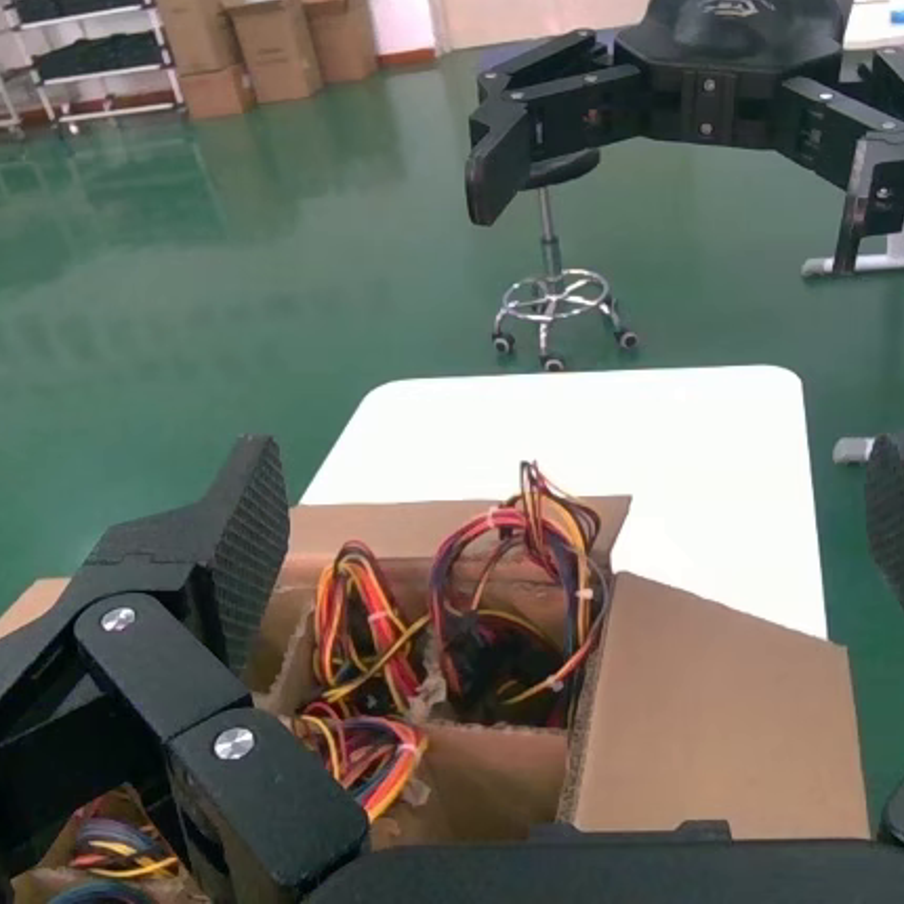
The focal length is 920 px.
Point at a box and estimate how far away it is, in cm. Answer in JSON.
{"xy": [274, 40], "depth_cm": 505.0}
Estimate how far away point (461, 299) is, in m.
2.99
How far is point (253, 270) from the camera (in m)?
3.33
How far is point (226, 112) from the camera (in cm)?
513.4
